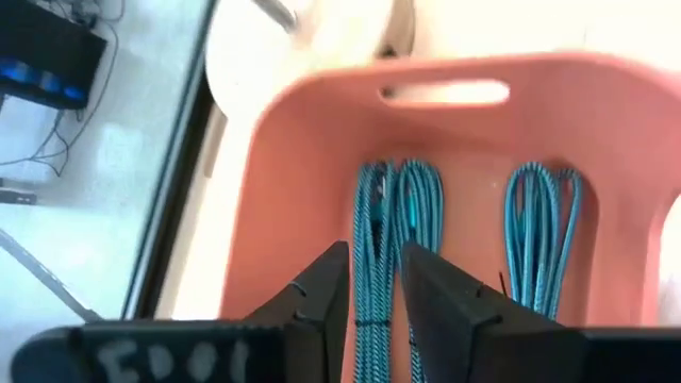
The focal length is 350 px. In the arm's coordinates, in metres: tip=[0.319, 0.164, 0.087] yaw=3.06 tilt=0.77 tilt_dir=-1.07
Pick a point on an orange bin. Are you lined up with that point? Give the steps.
Orange bin: at (266, 192)
Going straight down, the gripper lands at: (435, 267)
Offset right in the image ≈ -0.057 m
Offset up in the image ≈ 0.032 m
Image right, in the arm's axes = (cos(yaw), sin(yaw)) = (cos(3.06), sin(3.06)) = (-0.997, 0.082)
Image up, in the arm's axes = (-sin(yaw), cos(yaw)) = (-0.082, -0.997)
Move = offset right · image right + offset up · image up = -0.057 · (-0.997, 0.082) + 0.032 · (-0.082, -0.997) = (0.054, -0.037) m
New position = tip + move = (0.319, 0.164) + (0.054, -0.037) = (0.373, 0.127) m
Length of the move = √(0.054² + (-0.037)²) = 0.065 m
Lined up (within 0.02 m)? 0.065 ≥ 0.02, so no
